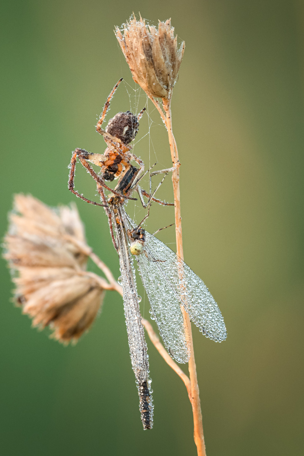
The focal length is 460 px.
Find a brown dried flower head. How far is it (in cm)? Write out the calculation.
Position in the image: (51, 268)
Opposite edges: (28, 195), (76, 340)
Apparent size = √((76 - 28)² + (340 - 195)²) = 153 px
Physical size ≈ 2.0 cm
Distance = focal length × physical size / apparent size = 460 × 2.0 / 153 = 6.0 cm
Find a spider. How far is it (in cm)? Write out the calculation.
Position in the image: (116, 161)
Opposite edges: (116, 248), (118, 81)
Apparent size = √((118 - 116)² + (248 - 81)²) = 167 px
Physical size ≈ 2.1 cm
Distance = focal length × physical size / apparent size = 460 × 2.1 / 167 = 5.8 cm
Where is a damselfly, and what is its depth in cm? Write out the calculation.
Position in the image: (148, 258)
Opposite edges: (109, 94), (150, 427)
Apparent size = √((150 - 109)² + (427 - 94)²) = 336 px
Physical size ≈ 4.2 cm
Distance = focal length × physical size / apparent size = 460 × 4.2 / 336 = 5.8 cm
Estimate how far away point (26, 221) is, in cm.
6.5
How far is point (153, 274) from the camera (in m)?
0.061
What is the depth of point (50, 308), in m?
0.059
